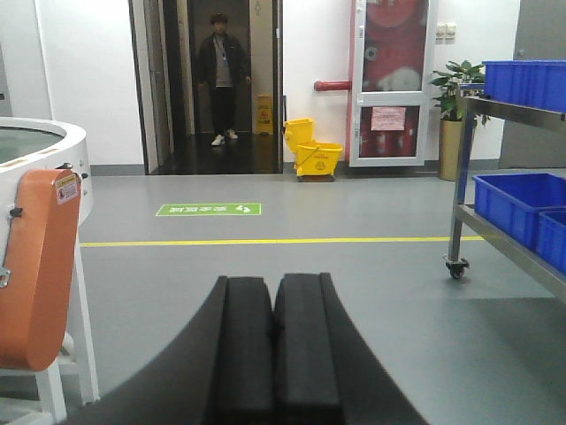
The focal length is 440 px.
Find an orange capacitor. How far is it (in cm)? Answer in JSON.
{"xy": [40, 252], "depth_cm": 94.3}
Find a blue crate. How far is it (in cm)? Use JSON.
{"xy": [509, 199], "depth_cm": 167.9}
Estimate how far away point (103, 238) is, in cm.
272.4
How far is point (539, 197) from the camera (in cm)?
195.6
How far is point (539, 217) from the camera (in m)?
1.514
